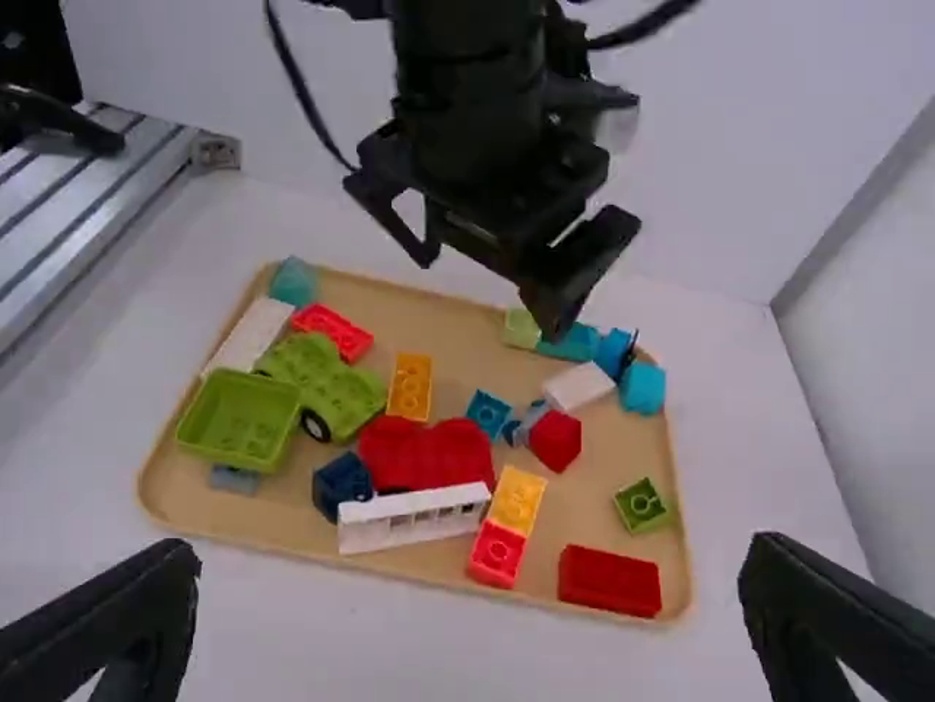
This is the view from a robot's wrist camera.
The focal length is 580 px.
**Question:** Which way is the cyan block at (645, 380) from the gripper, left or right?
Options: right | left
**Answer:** right

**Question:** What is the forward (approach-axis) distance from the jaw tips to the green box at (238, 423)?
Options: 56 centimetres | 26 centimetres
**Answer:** 26 centimetres

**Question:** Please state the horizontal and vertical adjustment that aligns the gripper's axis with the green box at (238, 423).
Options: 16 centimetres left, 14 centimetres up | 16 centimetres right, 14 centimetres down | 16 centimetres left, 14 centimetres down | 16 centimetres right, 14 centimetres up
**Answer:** 16 centimetres left, 14 centimetres down

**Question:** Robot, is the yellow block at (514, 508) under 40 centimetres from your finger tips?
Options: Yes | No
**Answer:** Yes

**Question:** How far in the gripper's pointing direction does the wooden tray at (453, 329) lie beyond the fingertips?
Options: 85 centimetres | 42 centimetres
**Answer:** 42 centimetres

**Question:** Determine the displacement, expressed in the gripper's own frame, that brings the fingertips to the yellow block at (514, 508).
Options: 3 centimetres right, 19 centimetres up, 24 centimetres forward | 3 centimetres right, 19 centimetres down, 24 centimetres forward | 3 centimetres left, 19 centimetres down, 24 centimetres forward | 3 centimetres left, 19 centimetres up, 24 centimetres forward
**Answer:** 3 centimetres right, 19 centimetres down, 24 centimetres forward

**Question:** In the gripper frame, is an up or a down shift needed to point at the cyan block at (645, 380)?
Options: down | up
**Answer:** down

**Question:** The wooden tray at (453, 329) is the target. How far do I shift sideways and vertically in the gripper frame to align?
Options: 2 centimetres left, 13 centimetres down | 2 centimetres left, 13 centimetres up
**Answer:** 2 centimetres left, 13 centimetres down

